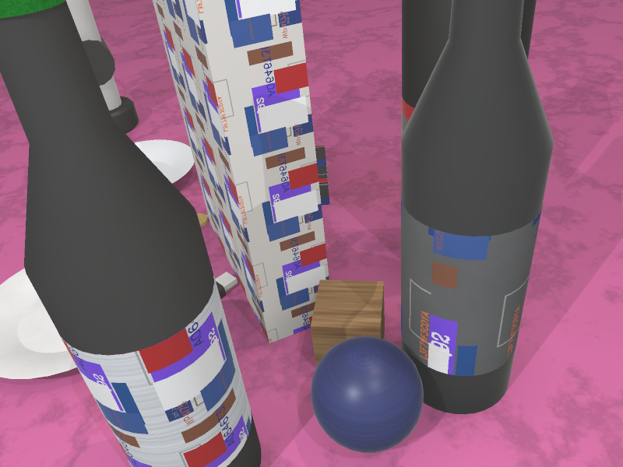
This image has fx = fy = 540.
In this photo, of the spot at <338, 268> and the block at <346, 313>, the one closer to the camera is the block at <346, 313>.
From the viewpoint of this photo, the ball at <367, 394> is 30.6 cm away.
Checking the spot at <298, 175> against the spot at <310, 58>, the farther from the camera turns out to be the spot at <310, 58>.
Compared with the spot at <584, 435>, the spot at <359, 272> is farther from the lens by 14.6 cm.
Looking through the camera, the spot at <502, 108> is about 24.4 cm away.
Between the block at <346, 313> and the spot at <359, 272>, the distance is 11.0 cm.
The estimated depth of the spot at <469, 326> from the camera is 31.1 cm.
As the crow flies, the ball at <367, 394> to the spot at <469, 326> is 7.1 cm.
